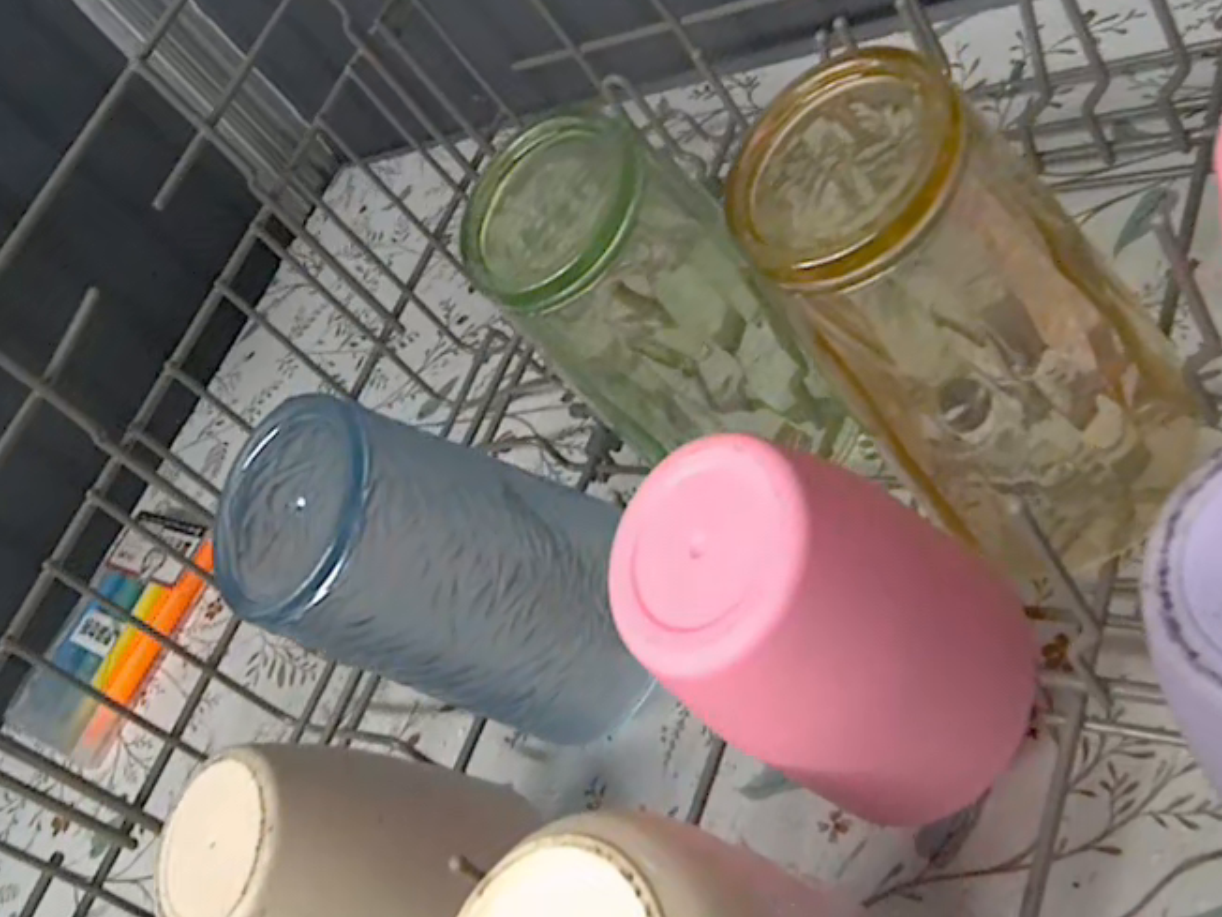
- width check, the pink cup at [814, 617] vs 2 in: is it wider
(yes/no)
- yes
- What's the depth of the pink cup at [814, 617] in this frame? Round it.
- about 11 in
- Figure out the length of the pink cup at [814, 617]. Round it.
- about 5 in
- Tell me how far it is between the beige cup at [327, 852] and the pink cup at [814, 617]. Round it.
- about 6 in
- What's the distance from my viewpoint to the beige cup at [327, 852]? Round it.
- about 13 in
